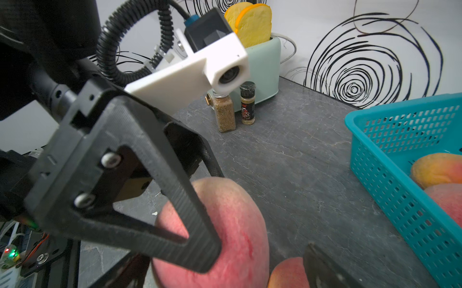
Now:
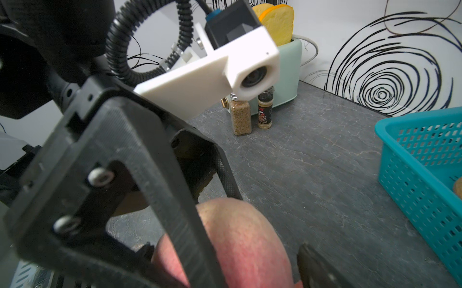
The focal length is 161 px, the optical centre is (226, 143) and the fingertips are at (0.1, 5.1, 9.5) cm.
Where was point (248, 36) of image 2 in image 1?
[222, 41]
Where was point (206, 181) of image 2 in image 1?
[193, 168]
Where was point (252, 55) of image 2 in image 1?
[226, 57]
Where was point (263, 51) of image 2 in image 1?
[235, 54]
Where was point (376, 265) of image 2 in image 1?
[348, 243]
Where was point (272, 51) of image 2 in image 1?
[242, 53]
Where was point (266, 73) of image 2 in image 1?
[238, 71]
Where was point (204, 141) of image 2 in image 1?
[190, 133]
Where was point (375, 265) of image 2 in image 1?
[346, 242]
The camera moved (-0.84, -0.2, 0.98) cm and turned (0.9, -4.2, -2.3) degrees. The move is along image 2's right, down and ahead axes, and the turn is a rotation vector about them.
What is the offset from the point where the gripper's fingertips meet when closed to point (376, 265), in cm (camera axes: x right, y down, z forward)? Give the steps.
Same point in image 1: (348, 243)
Lens distortion: small, but non-square pixels can throw off triangulation
Depth: about 22.0 cm
Right of the camera: about 20.7 cm
Down from the camera: about 15.7 cm
Offset = (right, down, depth) - fingertips = (20.7, 15.7, 22.0) - (0.1, 5.1, 9.5) = (20.6, 10.6, 12.5) cm
Between the fingers? no
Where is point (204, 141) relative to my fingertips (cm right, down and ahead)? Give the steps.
Same point in image 1: (190, 133)
Lens distortion: small
With the camera's turn undone = (190, 133) rotated by (-0.9, 4.2, 2.3) degrees = (203, 134)
Disparity in y = 134 - 141 = -7 px, too small to triangulate
Depth: about 13.1 cm
Right of the camera = (x - centre x) * depth / focal length = (204 - 226) * 13.1 / 161 = -1.8 cm
Down from the camera = (y - centre y) * depth / focal length = (141 - 143) * 13.1 / 161 = -0.2 cm
Offset = (right, down, depth) - fingertips = (-1.8, -0.2, 13.1) - (0.1, 5.1, 9.5) = (-1.9, -5.3, 3.6) cm
Between the fingers? no
